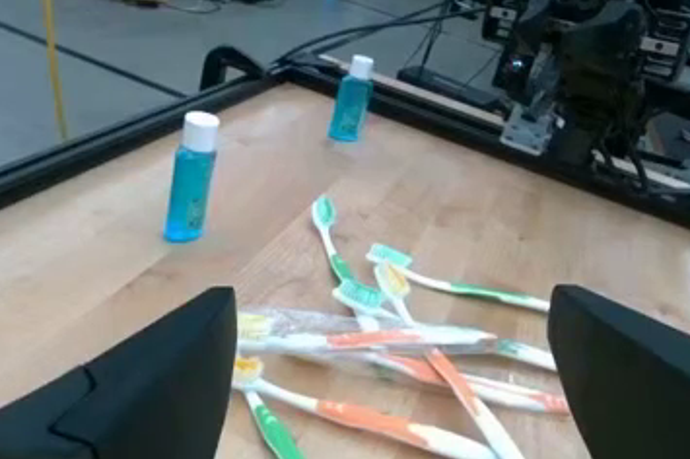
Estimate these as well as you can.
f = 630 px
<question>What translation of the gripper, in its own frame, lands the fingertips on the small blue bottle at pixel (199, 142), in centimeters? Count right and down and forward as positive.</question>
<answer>(-9.8, 5.2, 30.5)</answer>
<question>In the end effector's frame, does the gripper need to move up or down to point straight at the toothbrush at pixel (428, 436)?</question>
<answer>down</answer>
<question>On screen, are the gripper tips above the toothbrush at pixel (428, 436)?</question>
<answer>yes</answer>
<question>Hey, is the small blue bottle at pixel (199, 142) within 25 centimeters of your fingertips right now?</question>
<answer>no</answer>
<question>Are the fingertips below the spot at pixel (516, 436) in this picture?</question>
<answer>no</answer>
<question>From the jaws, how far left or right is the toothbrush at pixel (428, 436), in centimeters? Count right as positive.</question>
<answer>4.0</answer>
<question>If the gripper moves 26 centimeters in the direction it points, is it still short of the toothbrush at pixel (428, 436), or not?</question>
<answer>no</answer>
